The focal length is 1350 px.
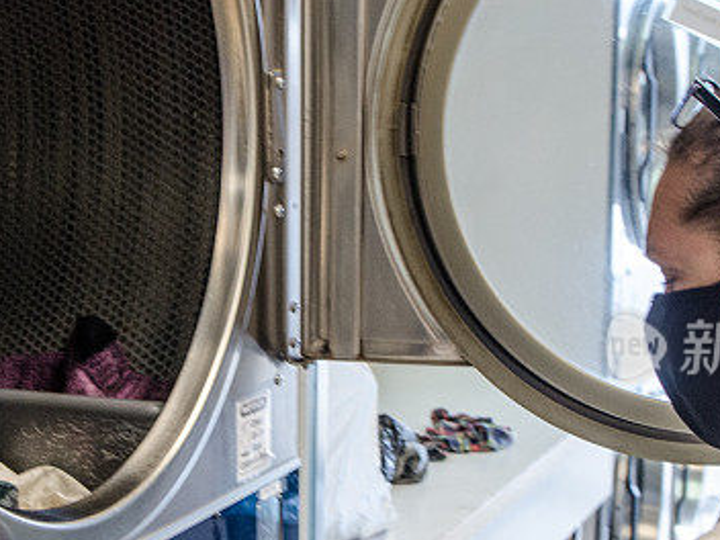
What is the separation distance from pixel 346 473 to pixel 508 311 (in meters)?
0.68

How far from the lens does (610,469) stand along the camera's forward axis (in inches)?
154

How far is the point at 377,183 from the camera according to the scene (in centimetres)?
158

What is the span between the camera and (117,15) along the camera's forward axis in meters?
1.64

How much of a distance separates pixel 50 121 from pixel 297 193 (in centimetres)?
33

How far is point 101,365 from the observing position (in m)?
1.60

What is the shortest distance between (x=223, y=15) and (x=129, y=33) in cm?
15

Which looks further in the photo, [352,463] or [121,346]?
[352,463]

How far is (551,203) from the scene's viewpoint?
63.3 inches

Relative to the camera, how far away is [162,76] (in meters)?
1.63

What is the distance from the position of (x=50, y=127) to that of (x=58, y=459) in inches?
17.0

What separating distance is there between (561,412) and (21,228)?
716 mm

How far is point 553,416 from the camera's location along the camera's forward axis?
60.8 inches

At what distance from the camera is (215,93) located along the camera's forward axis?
5.22 ft

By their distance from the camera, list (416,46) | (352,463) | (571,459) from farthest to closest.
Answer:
1. (571,459)
2. (352,463)
3. (416,46)

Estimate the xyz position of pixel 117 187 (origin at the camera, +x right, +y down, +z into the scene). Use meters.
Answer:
(-0.30, -0.10, 1.67)

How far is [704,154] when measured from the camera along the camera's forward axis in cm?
117

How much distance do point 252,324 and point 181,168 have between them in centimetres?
21

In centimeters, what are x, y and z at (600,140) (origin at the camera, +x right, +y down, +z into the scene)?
(28, -15, 160)

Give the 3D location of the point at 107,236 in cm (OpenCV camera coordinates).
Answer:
(-32, -4, 168)

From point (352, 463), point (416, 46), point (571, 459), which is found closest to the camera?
point (416, 46)

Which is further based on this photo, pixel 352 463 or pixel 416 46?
pixel 352 463
